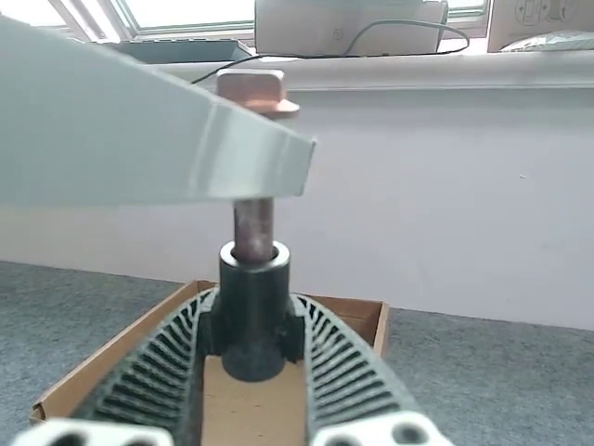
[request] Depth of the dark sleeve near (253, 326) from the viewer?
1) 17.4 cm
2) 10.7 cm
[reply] 2
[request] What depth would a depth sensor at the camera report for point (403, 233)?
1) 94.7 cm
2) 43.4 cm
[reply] 2
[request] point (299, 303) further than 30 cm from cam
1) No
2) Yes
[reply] 1
